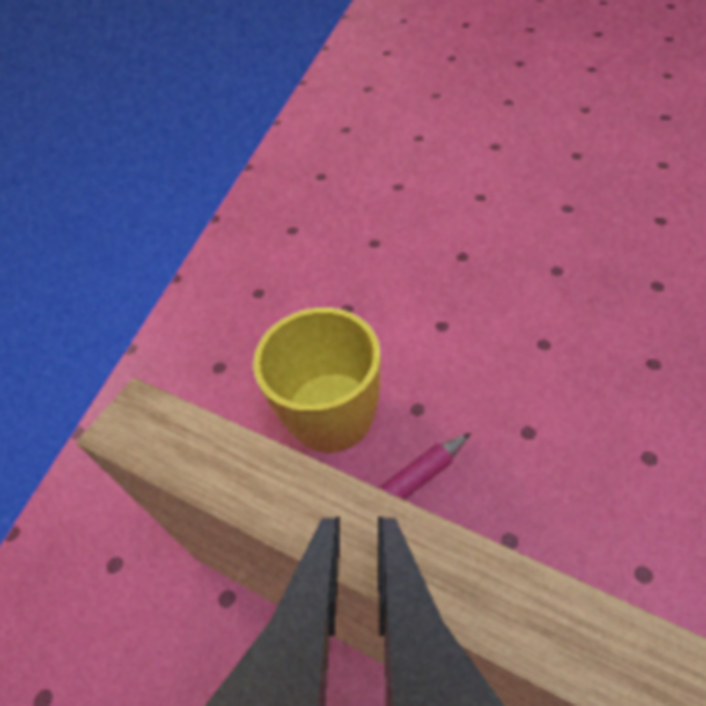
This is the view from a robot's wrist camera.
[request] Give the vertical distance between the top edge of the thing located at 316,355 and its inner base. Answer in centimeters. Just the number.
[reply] 4.7
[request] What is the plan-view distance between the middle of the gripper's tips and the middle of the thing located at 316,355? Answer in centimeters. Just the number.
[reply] 12.1
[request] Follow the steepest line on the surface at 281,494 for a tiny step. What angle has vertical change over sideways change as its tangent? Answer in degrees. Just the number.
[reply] 0
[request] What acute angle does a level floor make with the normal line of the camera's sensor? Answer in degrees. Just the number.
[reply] 52
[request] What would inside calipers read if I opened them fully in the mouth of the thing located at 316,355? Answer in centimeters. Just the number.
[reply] 5.4
